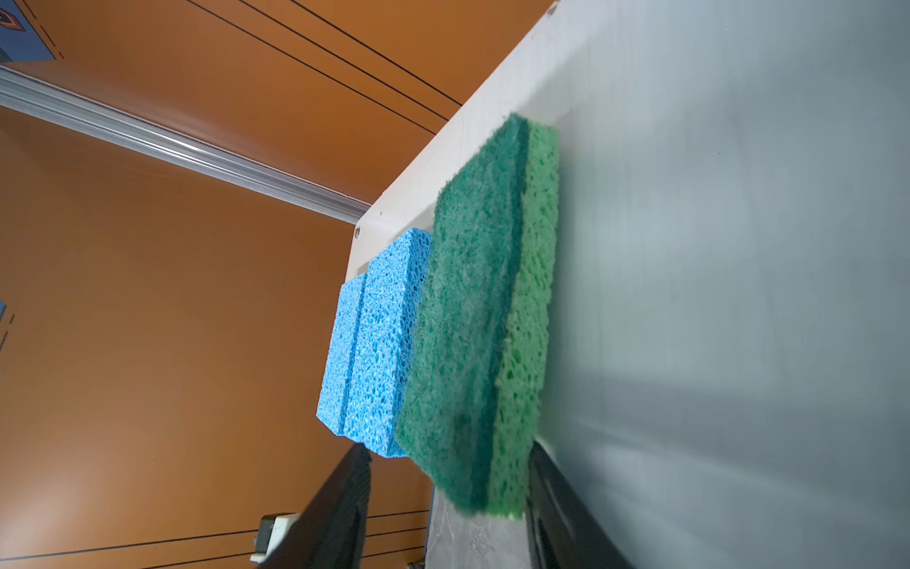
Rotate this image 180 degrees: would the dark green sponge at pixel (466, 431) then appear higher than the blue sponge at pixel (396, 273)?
yes
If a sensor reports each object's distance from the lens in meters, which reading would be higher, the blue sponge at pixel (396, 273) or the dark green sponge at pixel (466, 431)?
the blue sponge
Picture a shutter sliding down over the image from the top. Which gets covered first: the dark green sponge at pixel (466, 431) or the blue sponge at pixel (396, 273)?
the blue sponge
